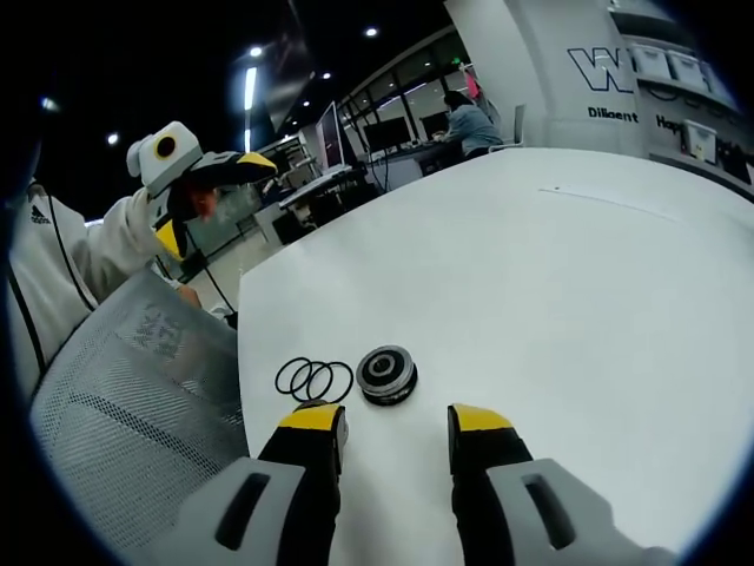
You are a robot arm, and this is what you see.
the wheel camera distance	6 inches
